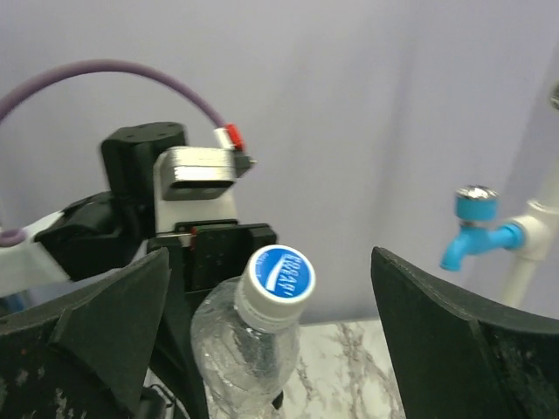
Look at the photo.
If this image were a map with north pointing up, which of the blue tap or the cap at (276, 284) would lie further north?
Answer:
the blue tap
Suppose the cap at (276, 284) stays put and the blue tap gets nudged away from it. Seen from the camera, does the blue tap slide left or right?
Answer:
right
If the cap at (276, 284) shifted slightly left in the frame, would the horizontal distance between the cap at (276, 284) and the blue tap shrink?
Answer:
no
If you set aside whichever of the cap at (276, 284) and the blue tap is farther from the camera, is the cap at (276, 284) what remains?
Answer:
yes
